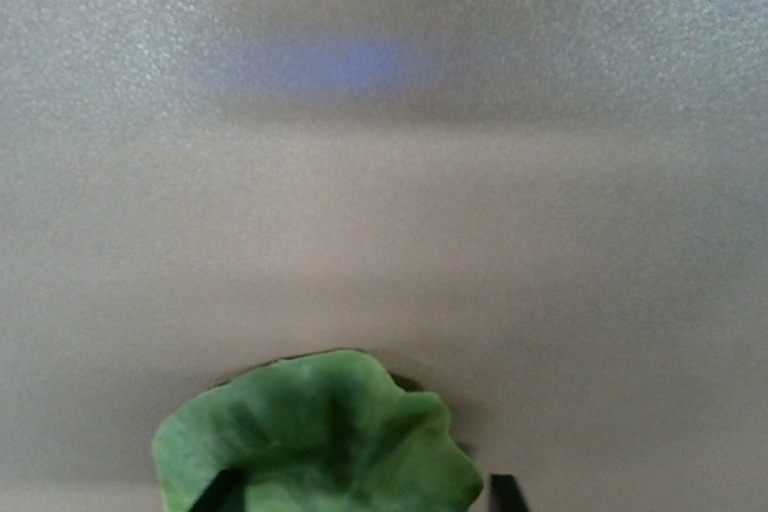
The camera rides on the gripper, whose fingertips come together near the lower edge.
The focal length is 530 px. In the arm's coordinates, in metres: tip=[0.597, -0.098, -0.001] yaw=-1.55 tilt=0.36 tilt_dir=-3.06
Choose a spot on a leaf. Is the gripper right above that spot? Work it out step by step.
Leaf: at (360, 483)
Going straight down, the gripper lands at: (366, 509)
Gap right in the image ≈ -0.001 m
Gap up in the image ≈ 0.022 m
Image right, in the arm's axes = (cos(yaw), sin(yaw)) = (cos(-1.55), sin(-1.55)) = (0.021, -1.000)
Image up, in the arm's axes = (-sin(yaw), cos(yaw)) = (1.000, 0.021)
Move = gap right × image right + gap up × image up = -0.001 × (0.021, -1.000) + 0.022 × (1.000, 0.021) = (0.022, 0.001) m
New position = tip + move = (0.597, -0.098) + (0.022, 0.001) = (0.619, -0.097) m
Distance to move = √(0.022² + 0.001²) = 0.022 m
Lined up (within 0.02 m)? 0.022 ≥ 0.02, so no
